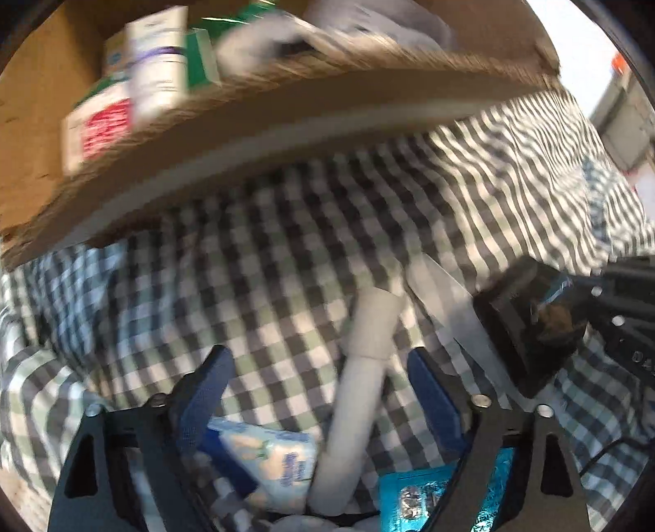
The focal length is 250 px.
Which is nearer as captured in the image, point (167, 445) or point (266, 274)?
point (167, 445)

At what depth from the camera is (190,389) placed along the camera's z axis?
71mm

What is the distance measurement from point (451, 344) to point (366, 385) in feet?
0.202

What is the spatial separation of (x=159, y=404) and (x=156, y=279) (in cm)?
10.8

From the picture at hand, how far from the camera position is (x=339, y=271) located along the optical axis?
156 millimetres

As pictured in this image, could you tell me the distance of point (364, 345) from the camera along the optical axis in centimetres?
13.2

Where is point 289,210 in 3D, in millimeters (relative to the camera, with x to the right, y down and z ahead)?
(-25, -38, 166)

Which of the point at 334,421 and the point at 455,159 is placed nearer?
the point at 334,421

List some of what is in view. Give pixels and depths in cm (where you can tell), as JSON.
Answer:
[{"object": "blue blister pack", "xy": [415, 501]}, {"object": "red label", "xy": [101, 130]}, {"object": "white tube", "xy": [361, 402], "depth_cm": 12.2}, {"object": "flat white strip", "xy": [448, 311], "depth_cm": 14.8}, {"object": "pouch", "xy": [530, 324]}, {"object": "small white-and-blue packet", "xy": [274, 464]}]

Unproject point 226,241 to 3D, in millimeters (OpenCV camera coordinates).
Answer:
(-66, -16, 156)

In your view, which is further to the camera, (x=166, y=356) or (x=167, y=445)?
(x=166, y=356)

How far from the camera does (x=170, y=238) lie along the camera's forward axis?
5.99 inches

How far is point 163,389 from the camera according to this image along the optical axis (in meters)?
0.121

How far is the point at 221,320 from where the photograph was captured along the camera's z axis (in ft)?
0.460

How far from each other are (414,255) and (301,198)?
0.085 metres

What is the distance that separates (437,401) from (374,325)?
0.063 meters

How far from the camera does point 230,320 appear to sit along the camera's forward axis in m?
0.141

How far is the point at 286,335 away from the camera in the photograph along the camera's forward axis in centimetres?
14.1
